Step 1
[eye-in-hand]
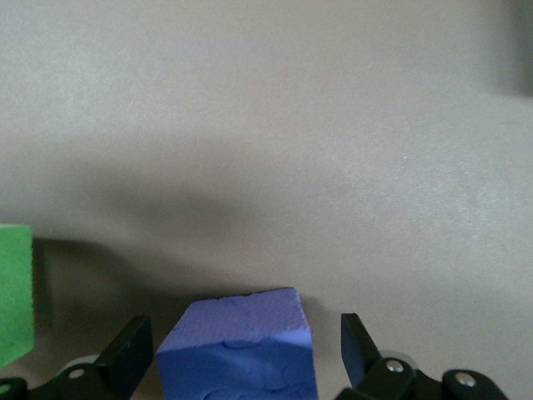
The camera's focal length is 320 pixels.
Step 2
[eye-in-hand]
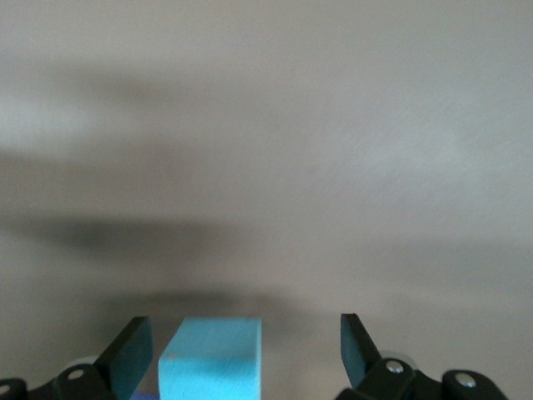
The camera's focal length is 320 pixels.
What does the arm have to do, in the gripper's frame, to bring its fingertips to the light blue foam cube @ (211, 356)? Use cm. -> 2.3 to the left, 3.5 down, 2.3 forward
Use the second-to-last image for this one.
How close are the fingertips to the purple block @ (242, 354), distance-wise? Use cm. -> 4.6
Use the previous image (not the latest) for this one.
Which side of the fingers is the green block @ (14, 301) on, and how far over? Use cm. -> 10.7 to the left
